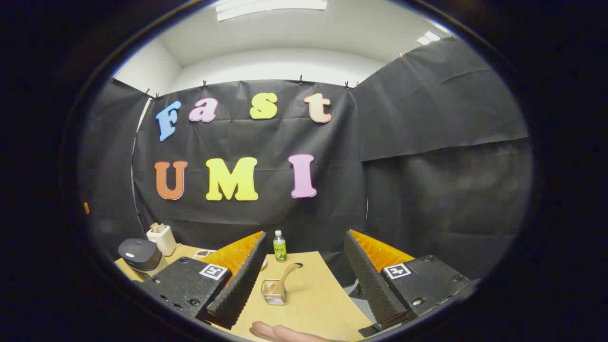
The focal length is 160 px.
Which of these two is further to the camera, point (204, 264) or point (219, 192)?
point (219, 192)

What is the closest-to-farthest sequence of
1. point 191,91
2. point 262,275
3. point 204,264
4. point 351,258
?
point 204,264 → point 351,258 → point 262,275 → point 191,91

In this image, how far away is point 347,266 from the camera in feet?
3.193

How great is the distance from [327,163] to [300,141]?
244mm

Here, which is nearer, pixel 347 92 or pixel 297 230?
pixel 297 230

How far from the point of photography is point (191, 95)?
81.8 centimetres

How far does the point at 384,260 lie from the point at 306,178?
0.878 m

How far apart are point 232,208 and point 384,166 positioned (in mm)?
999

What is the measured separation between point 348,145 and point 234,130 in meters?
0.796

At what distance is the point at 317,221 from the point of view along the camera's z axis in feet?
3.162

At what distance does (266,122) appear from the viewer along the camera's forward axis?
972 mm

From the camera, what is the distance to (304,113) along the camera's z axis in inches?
39.81

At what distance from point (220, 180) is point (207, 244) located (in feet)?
1.737

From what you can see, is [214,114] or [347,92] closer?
[214,114]

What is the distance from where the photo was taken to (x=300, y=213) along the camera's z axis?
3.115 ft

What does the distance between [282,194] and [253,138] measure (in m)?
0.464

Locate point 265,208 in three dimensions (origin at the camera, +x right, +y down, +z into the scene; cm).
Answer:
(-24.4, 24.4, 91.6)

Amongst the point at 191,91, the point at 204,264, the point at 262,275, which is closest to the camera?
the point at 204,264

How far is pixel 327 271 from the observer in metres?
0.575

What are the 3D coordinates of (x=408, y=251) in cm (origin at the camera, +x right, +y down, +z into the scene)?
(56.9, 48.2, 57.8)

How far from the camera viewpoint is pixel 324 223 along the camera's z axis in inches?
38.15

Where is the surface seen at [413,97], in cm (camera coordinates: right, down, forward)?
(57.6, -46.0, 54.2)

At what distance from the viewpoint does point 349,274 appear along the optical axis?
975 mm
